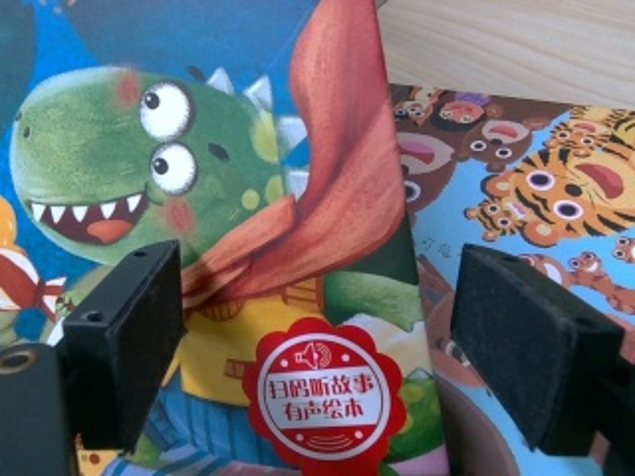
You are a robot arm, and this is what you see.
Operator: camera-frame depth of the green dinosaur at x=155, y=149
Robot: Its depth is about 0.098 metres.
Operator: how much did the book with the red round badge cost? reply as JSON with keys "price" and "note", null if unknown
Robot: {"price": null, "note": "Can't tell the price from the photo."}
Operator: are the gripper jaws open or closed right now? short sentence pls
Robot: The gripper jaws are open, with a wide gap between them.
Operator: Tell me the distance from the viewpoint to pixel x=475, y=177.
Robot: Around 0.166 metres.
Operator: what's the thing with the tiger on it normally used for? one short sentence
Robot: It looks like a children's picture book, used for reading stories and looking at the illustrations.
